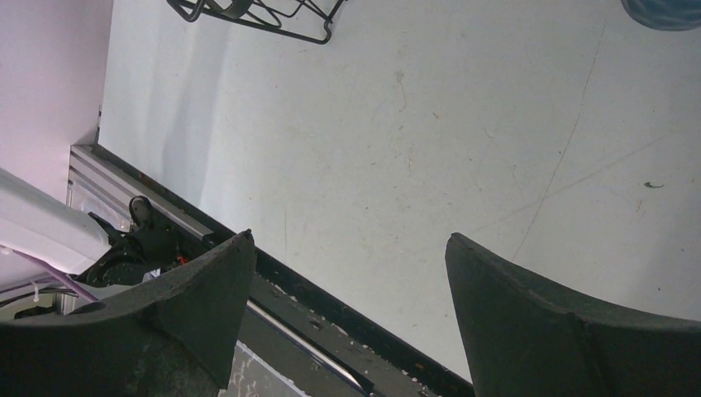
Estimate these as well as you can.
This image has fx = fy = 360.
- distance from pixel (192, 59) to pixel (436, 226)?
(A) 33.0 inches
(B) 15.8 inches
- (B)
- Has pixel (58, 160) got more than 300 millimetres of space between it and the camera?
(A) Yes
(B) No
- (A)
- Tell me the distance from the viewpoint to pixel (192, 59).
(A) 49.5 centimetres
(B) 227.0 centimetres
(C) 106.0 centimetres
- (A)
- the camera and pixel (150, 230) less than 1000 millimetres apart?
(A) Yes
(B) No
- (A)
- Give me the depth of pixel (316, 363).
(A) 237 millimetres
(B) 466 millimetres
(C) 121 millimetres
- (B)
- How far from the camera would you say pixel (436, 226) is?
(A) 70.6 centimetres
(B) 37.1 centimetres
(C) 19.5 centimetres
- (B)
